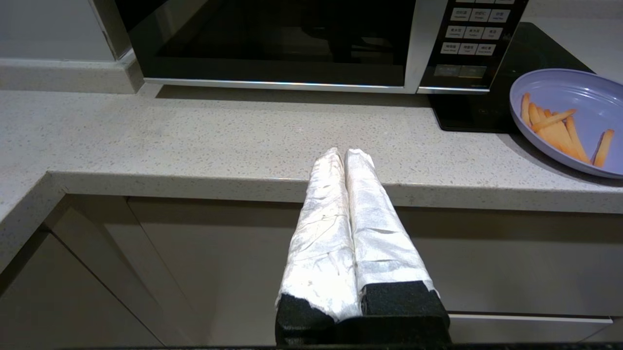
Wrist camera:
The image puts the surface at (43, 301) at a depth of 38.2 centimeters.
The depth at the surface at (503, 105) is 46.3 centimeters.
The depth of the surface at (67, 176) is 36.3 centimeters.
